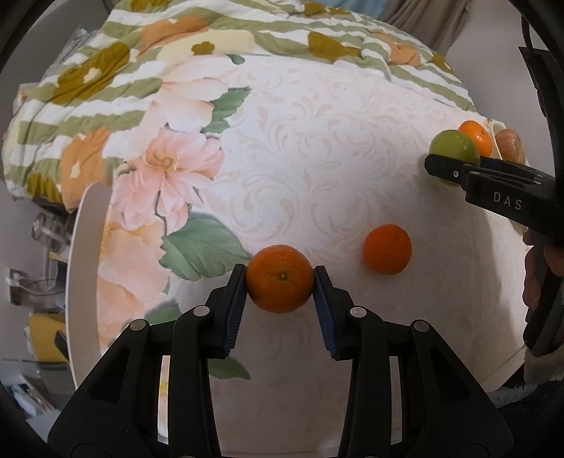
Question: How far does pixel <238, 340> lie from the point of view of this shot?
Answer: I'd estimate 5.0 inches.

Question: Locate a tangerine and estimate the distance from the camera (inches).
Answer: <280, 278>, 3.9 inches

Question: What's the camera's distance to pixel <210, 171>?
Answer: Somewhere near 6.4 inches.

